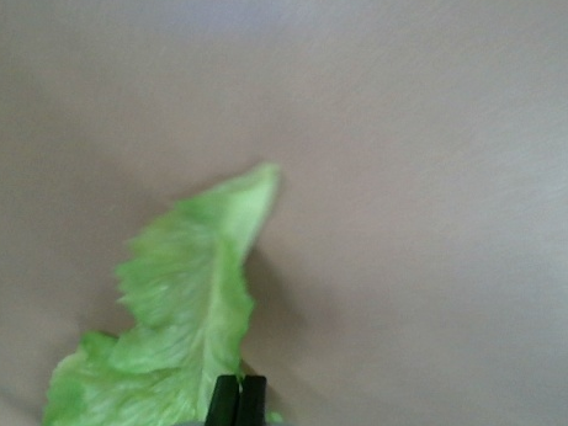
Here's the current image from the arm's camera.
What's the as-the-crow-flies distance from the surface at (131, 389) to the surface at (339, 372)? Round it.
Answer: approximately 3 inches
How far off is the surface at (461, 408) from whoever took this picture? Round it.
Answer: approximately 7 inches
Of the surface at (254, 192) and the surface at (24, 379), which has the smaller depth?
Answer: the surface at (254, 192)
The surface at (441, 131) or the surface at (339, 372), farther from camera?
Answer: the surface at (339, 372)
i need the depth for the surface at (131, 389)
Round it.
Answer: approximately 7 inches
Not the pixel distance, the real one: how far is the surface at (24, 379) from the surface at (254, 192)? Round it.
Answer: approximately 5 inches
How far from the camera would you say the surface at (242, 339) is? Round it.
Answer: approximately 7 inches
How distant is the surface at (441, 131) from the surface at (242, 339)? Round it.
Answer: approximately 4 inches
